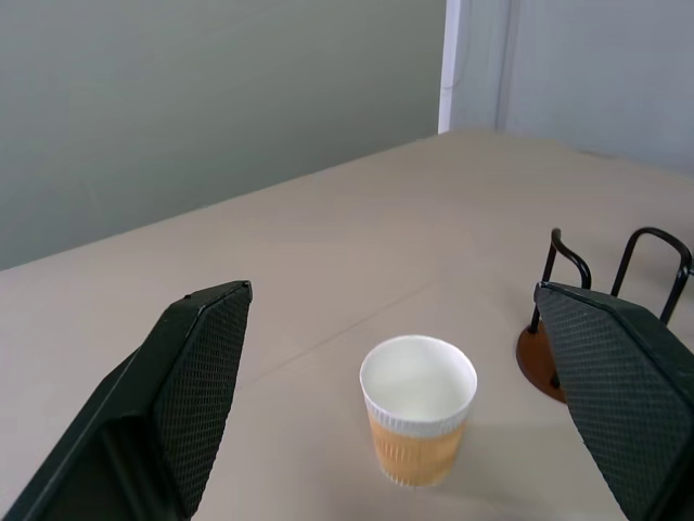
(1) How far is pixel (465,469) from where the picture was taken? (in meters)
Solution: roughly 0.300 m
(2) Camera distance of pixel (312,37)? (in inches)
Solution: roughly 33.6 in
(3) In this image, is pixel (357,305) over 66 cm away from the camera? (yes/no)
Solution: no
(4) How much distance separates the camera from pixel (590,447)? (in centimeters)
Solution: roughly 8.1 cm
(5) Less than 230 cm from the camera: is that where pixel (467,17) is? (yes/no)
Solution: yes
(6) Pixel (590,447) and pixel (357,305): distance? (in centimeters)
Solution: roughly 38.6 cm
